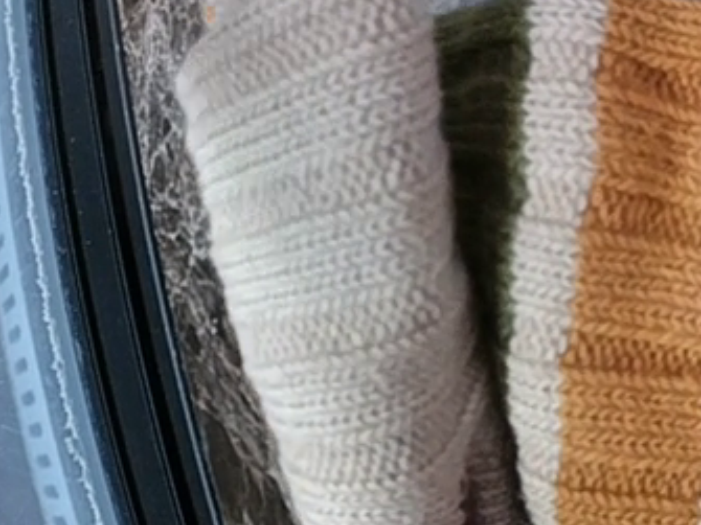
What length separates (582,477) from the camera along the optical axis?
64 mm

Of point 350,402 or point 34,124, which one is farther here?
point 34,124

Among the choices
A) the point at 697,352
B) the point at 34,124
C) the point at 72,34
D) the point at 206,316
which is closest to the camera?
the point at 697,352

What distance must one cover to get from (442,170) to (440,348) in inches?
0.64

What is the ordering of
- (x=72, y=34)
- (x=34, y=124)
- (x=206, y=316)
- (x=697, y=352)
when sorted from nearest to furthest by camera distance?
1. (x=697, y=352)
2. (x=206, y=316)
3. (x=72, y=34)
4. (x=34, y=124)

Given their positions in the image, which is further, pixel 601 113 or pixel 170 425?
pixel 170 425

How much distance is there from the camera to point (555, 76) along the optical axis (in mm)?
63

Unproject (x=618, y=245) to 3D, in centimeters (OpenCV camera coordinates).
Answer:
(2.4, -0.2, 6.1)

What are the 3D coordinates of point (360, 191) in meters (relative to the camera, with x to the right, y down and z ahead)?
(0.001, -0.006, 0.061)

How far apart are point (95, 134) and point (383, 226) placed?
13.2 cm

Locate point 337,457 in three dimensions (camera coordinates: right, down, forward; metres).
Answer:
(-0.001, 0.019, 0.067)

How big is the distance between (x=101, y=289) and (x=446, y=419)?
13.1 cm

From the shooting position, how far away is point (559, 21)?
0.205ft

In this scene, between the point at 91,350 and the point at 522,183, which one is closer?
the point at 522,183

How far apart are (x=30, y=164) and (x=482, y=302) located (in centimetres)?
17.6

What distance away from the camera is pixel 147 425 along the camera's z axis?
0.164 m

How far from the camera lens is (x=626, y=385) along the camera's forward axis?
0.062 m

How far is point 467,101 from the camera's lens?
0.072 meters

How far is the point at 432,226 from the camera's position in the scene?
0.207ft

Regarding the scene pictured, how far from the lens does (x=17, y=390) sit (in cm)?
23.3

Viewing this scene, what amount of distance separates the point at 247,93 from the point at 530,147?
26mm

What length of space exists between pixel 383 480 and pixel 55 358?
0.520 feet

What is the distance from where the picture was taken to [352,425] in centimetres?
6.6
